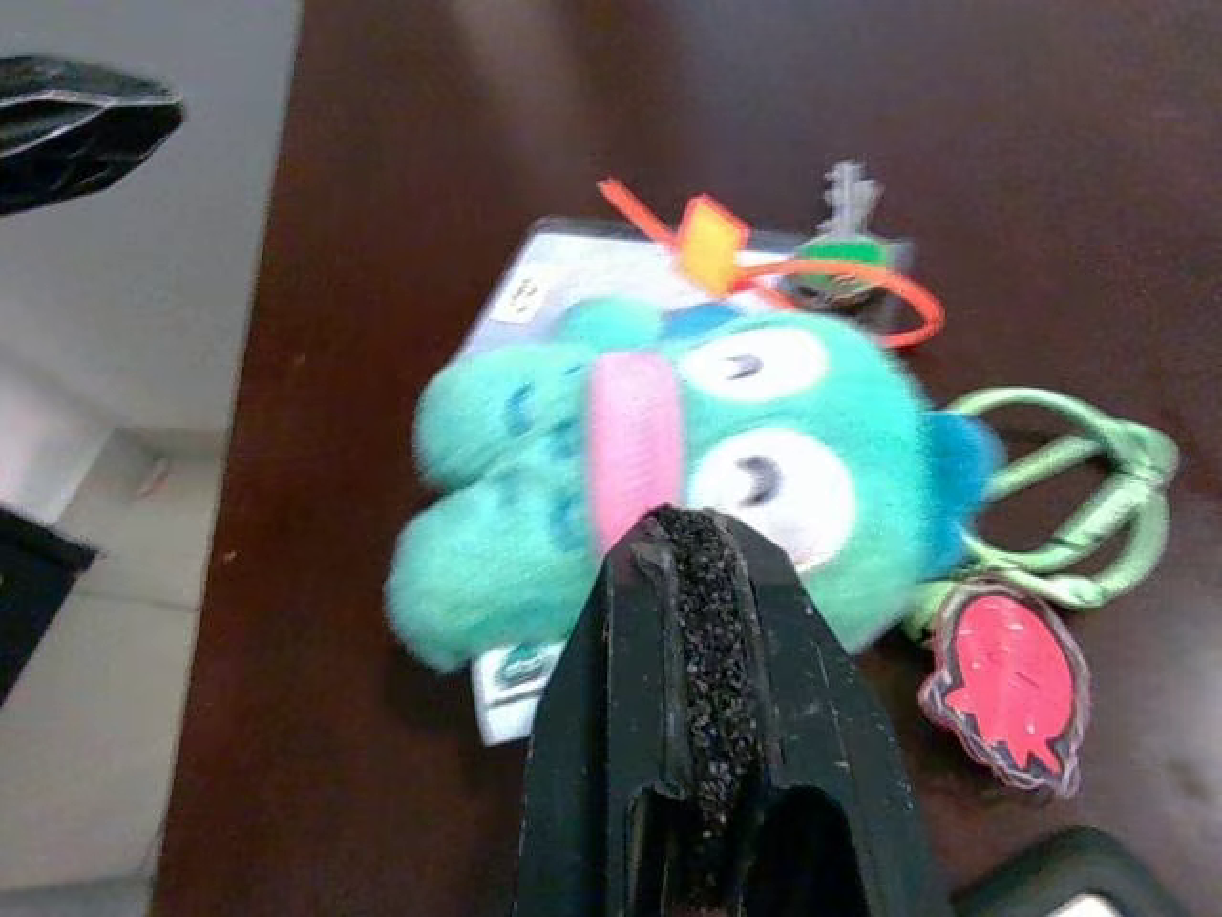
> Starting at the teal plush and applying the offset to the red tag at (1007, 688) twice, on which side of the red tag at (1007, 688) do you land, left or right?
right
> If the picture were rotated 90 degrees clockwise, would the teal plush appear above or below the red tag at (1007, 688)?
above
